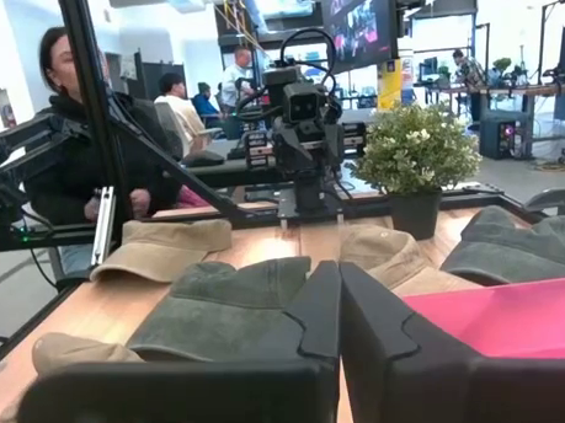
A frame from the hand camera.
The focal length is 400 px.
**Tell me the distance from the camera to the spot at pixel (54, 348). (Unit: mm)**
about 360 millimeters

**How far away from the viewer does the spot at pixel (438, 165) sit? (Unit: mm)**
about 556 millimeters

**Distance from the spot at pixel (171, 48) to the spot at pixel (127, 249)? (Unit: mm)**
about 4684 millimeters

